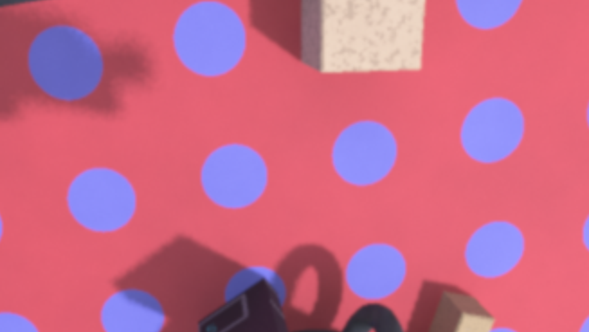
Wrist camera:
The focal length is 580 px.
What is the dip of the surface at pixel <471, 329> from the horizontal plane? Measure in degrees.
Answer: 1 deg
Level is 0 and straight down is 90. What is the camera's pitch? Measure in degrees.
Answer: 73 deg
